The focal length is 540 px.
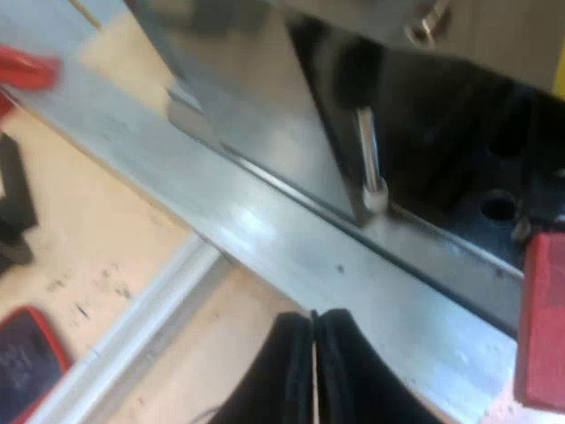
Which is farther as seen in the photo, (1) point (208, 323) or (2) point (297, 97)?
(1) point (208, 323)

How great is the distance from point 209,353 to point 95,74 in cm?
23.4

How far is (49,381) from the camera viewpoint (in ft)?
1.18

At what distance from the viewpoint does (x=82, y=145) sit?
412mm

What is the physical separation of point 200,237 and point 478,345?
0.19 m

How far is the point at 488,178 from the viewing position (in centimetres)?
31.1

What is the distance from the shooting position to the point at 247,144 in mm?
353

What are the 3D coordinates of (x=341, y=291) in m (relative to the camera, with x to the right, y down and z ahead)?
(0.033, 0.045, 0.308)

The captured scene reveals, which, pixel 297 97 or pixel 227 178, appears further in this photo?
pixel 227 178

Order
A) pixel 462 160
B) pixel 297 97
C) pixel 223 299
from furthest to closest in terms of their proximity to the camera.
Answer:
pixel 223 299 > pixel 462 160 > pixel 297 97

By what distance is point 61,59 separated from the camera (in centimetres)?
44.6

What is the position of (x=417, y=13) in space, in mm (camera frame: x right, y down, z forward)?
(37, -54, 151)

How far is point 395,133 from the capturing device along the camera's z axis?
0.29 m

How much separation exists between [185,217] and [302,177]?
8.3cm

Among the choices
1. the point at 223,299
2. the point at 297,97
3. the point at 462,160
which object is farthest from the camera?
the point at 223,299

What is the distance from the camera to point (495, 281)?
288 millimetres

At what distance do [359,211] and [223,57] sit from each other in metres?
0.12

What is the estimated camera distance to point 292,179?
344mm

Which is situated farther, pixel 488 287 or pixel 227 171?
pixel 227 171

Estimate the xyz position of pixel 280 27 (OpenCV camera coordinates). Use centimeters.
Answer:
(-0.1, -7.0, 21.2)

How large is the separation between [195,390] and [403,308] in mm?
151

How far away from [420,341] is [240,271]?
0.474 feet

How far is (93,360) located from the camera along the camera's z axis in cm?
34.9
